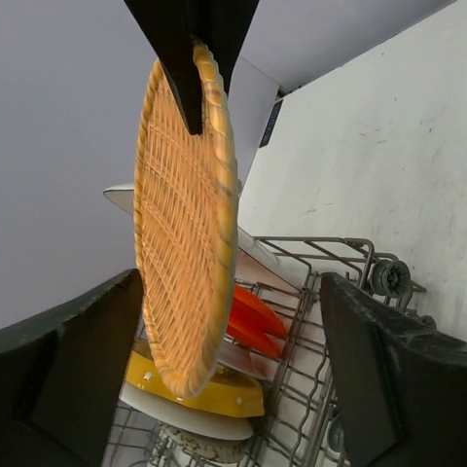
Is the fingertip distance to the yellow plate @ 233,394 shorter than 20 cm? Nope
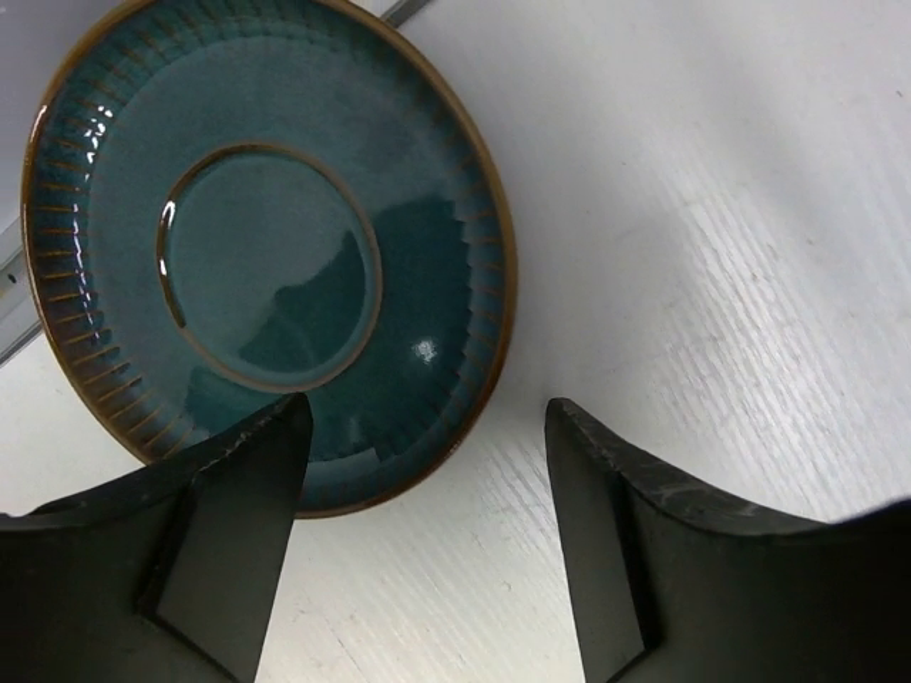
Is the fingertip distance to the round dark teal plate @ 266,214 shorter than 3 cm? Nope
